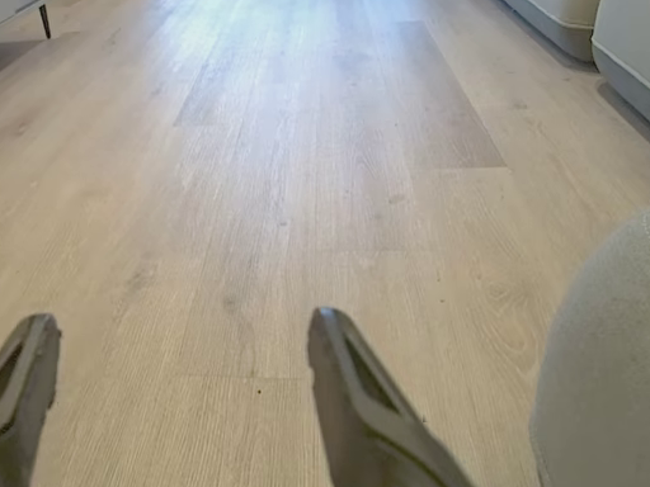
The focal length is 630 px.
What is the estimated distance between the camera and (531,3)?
205.6 cm

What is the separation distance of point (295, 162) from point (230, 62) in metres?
0.832

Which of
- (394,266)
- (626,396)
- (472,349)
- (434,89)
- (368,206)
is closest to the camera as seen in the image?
(626,396)

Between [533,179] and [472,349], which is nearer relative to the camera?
[472,349]

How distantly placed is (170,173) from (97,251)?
33.3 cm

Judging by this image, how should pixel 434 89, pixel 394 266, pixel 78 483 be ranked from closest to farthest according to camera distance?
1. pixel 78 483
2. pixel 394 266
3. pixel 434 89

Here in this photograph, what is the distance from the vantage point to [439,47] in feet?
6.829

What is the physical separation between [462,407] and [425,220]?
44.0 centimetres

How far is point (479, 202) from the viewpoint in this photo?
122.8cm

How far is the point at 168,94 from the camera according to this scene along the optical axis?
1.830 m

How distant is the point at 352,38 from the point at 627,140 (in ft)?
3.483

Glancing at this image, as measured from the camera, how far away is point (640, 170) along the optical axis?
1311 mm

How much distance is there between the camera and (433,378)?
84.3 cm

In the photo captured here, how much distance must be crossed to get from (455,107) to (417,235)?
0.622 m

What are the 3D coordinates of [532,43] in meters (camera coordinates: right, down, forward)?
(0.602, -0.596, 2.054)

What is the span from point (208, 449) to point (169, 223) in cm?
55.1

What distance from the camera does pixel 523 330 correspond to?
92.0cm

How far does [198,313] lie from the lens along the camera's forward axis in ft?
3.108

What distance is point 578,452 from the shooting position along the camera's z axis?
19.46 inches

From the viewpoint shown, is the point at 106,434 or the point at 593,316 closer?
the point at 593,316

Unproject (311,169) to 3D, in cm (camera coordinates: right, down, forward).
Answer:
(-3.0, -15.5, 136.7)

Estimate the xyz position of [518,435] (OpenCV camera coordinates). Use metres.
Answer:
(0.205, 0.212, 0.764)

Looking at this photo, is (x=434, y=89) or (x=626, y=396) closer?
(x=626, y=396)
